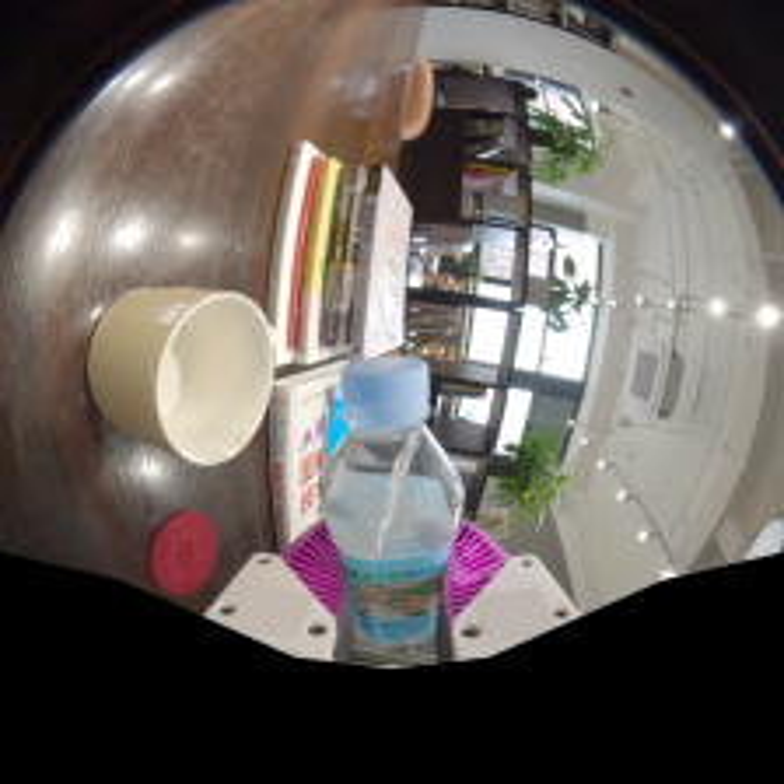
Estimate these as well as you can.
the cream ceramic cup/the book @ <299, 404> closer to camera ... cream ceramic cup
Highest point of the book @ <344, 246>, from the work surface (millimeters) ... 57
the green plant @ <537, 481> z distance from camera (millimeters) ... 1592
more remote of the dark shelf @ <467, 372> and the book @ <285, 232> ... dark shelf
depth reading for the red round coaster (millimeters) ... 185
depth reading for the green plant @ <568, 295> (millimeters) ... 1490
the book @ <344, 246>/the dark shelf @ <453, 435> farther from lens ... dark shelf
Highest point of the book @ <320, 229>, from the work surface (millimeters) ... 35
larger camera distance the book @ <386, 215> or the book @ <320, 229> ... book @ <386, 215>
